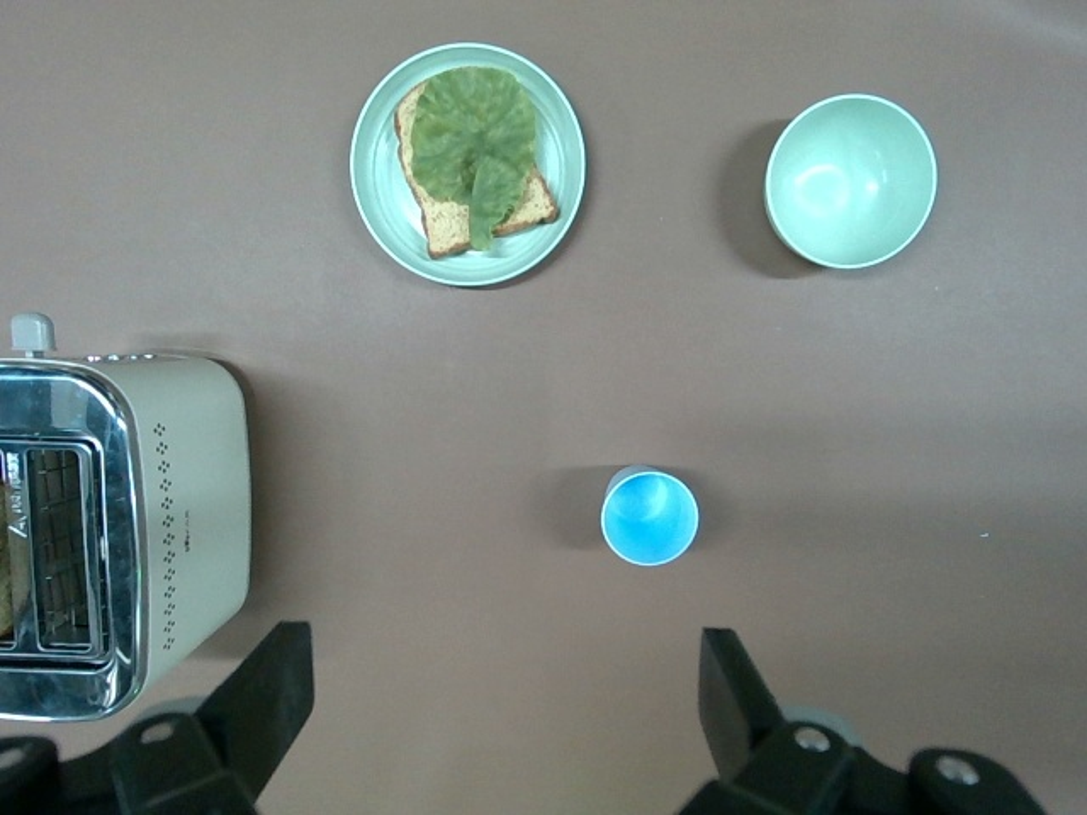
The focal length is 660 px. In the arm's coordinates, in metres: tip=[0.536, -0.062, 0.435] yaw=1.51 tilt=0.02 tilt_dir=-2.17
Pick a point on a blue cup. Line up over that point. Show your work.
Blue cup: pixel (651, 510)
Spot straight below the gripper: (548, 446)
Error right in the picture ~ 0.092 m
Error up in the picture ~ -0.058 m
Picture right, in the arm's axes = (cos(yaw), sin(yaw)) = (cos(1.51), sin(1.51)) = (0.061, 0.998)
Picture up, in the arm's axes = (-sin(yaw), cos(yaw)) = (-0.998, 0.061)
Move = error right * picture right + error up * picture up = 0.092 * (0.061, 0.998) + (-0.058) * (-0.998, 0.061) = (0.063, 0.088) m
New position = tip + move = (0.536, -0.062) + (0.063, 0.088) = (0.599, 0.026) m
Length of the move = sqrt(0.063**2 + 0.088**2) = 0.108 m
Lined up to begin with (within 0.02 m)? 0.108 >= 0.02, so no
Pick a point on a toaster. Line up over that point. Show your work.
Toaster: pixel (126, 517)
Spot straight below the gripper: (548, 446)
Error right in the picture ~ -0.279 m
Error up in the picture ~ -0.022 m
Picture right, in the arm's axes = (cos(yaw), sin(yaw)) = (cos(1.51), sin(1.51)) = (0.061, 0.998)
Picture up, in the arm's axes = (-sin(yaw), cos(yaw)) = (-0.998, 0.061)
Move = error right * picture right + error up * picture up = -0.279 * (0.061, 0.998) + (-0.022) * (-0.998, 0.061) = (0.005, -0.280) m
New position = tip + move = (0.536, -0.062) + (0.005, -0.280) = (0.541, -0.342) m
Length of the move = sqrt(0.005**2 + (-0.280)**2) = 0.280 m
Lined up to begin with (within 0.02 m)? 0.280 >= 0.02, so no
